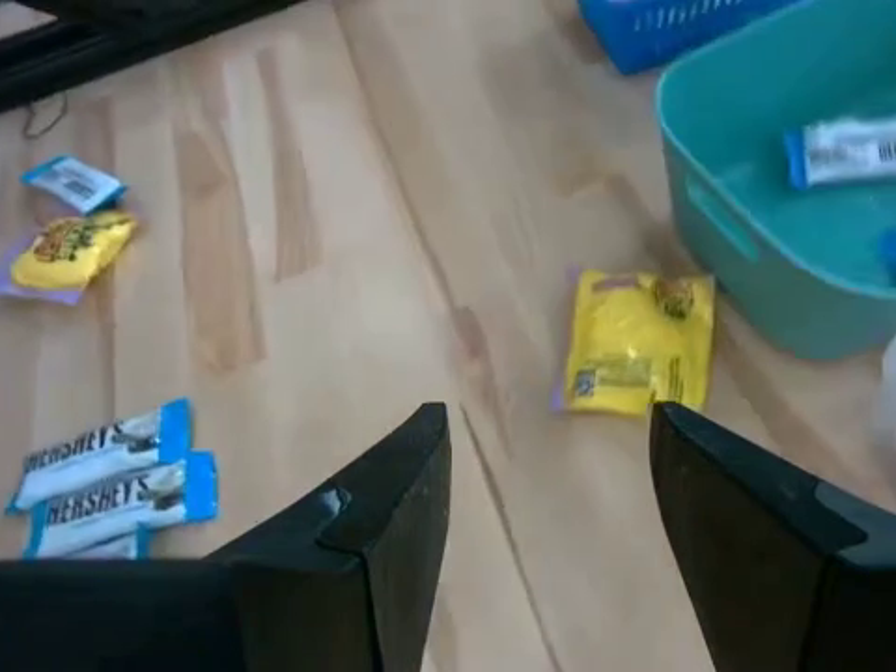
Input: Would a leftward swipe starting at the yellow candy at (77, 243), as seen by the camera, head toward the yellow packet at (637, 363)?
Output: no
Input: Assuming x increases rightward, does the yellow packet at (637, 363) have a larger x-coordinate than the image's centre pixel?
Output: yes
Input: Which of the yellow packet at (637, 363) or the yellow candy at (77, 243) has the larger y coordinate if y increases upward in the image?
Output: the yellow candy
